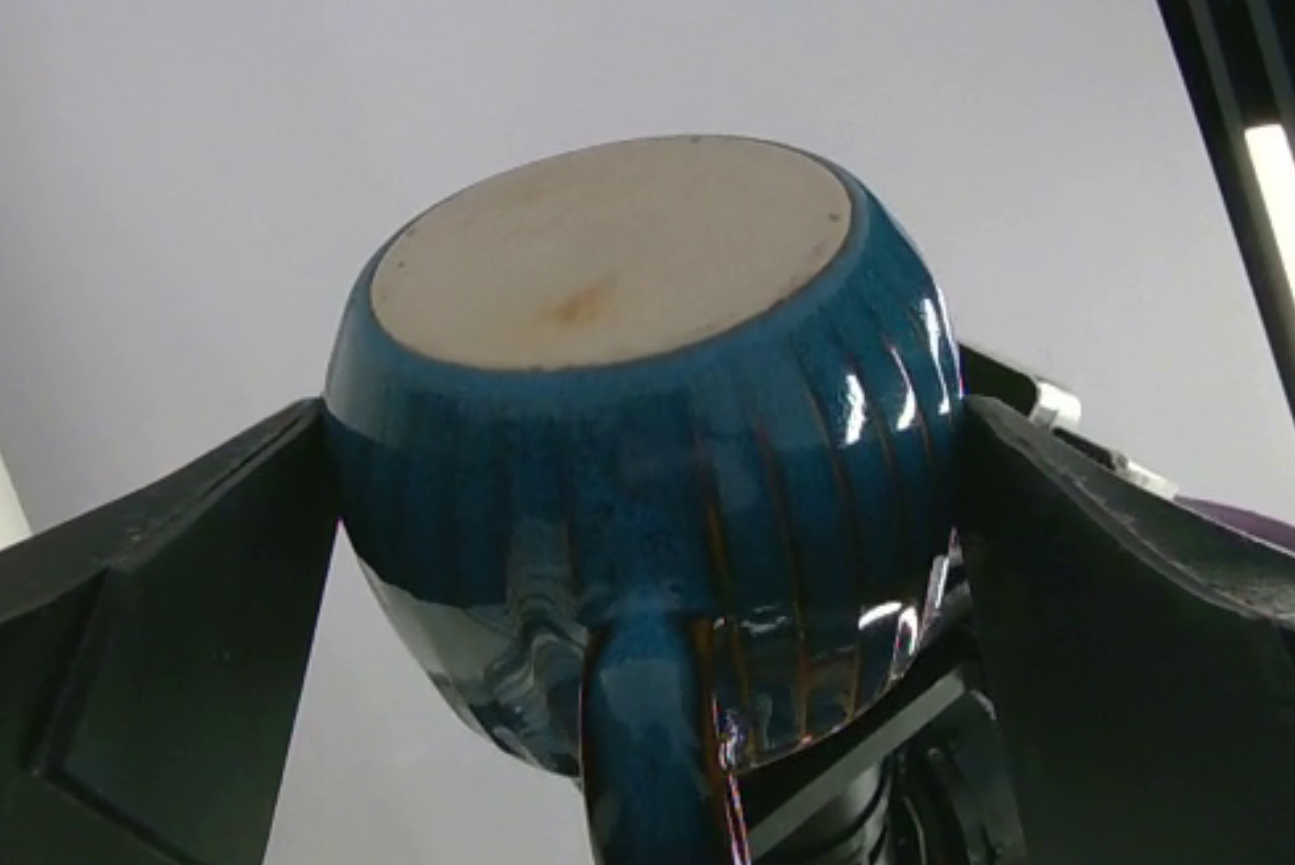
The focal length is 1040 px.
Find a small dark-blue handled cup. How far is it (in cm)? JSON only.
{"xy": [648, 374], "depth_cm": 10.6}
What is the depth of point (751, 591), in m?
0.105
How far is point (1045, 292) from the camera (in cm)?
83.5
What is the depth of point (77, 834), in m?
0.078
